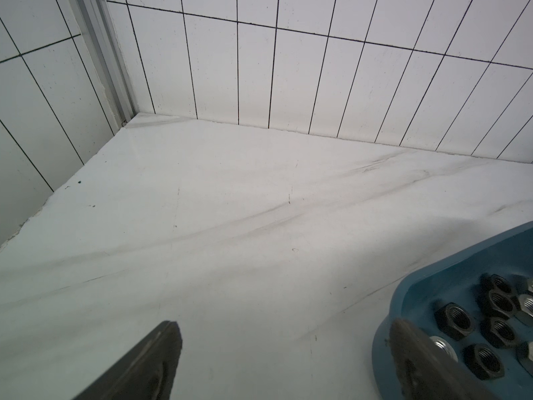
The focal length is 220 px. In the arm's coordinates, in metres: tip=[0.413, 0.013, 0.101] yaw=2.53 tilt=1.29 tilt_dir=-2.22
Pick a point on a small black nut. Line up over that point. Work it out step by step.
Small black nut: at (497, 331)
Spot straight below the gripper: (262, 377)
Offset right in the picture ≈ 0.203 m
Offset up in the picture ≈ 0.033 m
Picture right, in the arm's axes = (cos(yaw), sin(yaw)) = (cos(2.53), sin(2.53)) = (-0.819, 0.574)
Picture up, in the arm's axes = (-sin(yaw), cos(yaw)) = (-0.574, -0.819)
Move = offset right · picture right + offset up · picture up = 0.203 · (-0.819, 0.574) + 0.033 · (-0.574, -0.819) = (-0.185, 0.089) m
Target = tip + move = (0.413, 0.013) + (-0.185, 0.089) = (0.228, 0.102) m
Distance to move = √((-0.185)² + 0.089²) = 0.205 m
Lined up before the move (within 0.02 m)? 0.205 ≥ 0.02, so no
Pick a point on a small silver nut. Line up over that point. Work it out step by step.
Small silver nut: at (532, 314)
Spot straight below the gripper: (262, 377)
Offset right in the picture ≈ 0.238 m
Offset up in the picture ≈ 0.044 m
Picture right, in the arm's axes = (cos(yaw), sin(yaw)) = (cos(2.53), sin(2.53)) = (-0.819, 0.574)
Picture up, in the arm's axes = (-sin(yaw), cos(yaw)) = (-0.574, -0.819)
Move = offset right · picture right + offset up · picture up = 0.238 · (-0.819, 0.574) + 0.044 · (-0.574, -0.819) = (-0.220, 0.101) m
Target = tip + move = (0.413, 0.013) + (-0.220, 0.101) = (0.193, 0.114) m
Distance to move = √((-0.220)² + 0.101²) = 0.242 m
Lined up before the move (within 0.02 m)? 0.242 ≥ 0.02, so no
